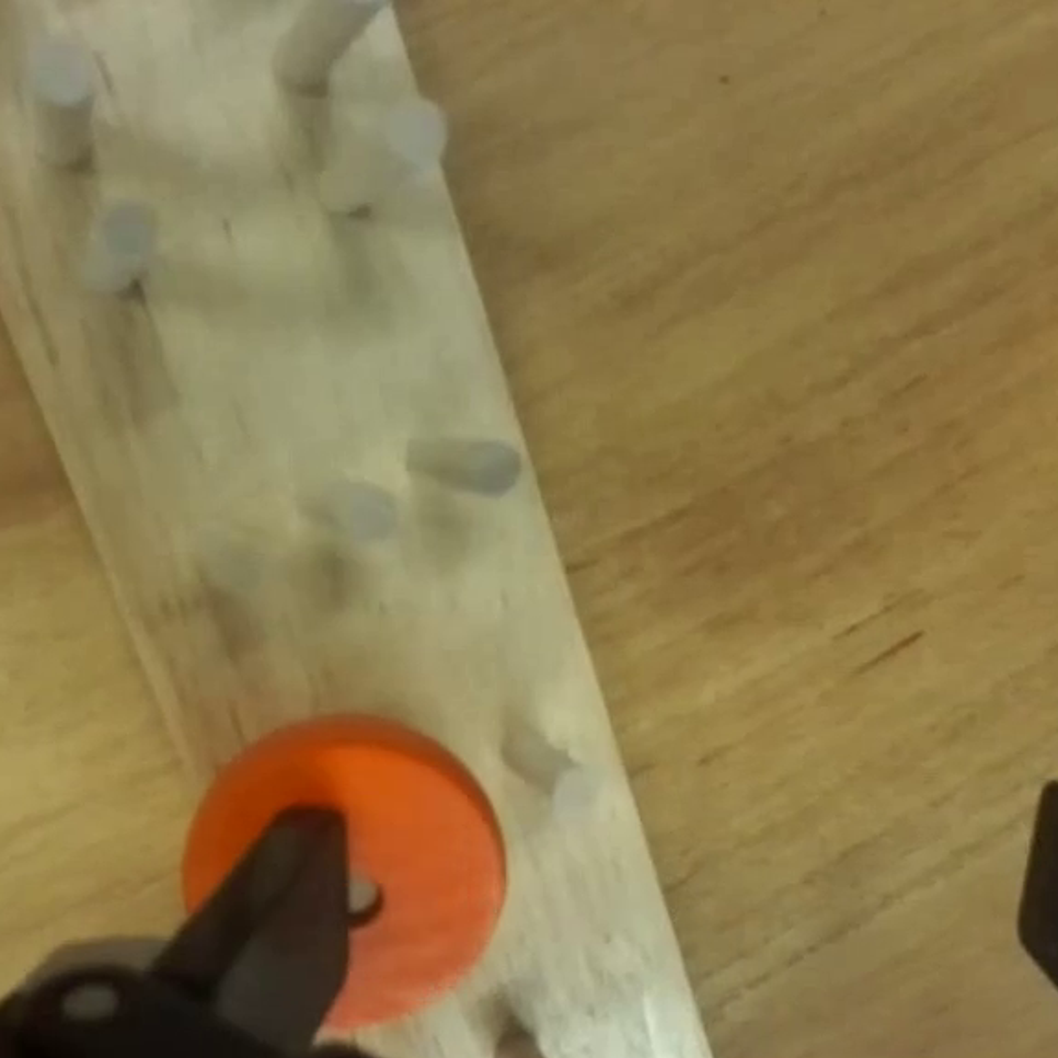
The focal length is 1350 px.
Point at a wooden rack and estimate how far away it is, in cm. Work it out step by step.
Location: (264, 403)
Endpoints: (125, 617), (536, 475)
Apparent size = √((536 - 125)² + (617 - 475)²) = 435 px
Actual size ≈ 5.6 cm
Distance from the camera = focal length · actual size / apparent size = 1350 · 5.6 / 435 = 17.4 cm
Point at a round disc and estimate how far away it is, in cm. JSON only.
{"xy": [427, 920], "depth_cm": 16.3}
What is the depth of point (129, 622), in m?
0.171
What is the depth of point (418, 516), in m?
0.170
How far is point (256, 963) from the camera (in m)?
0.121
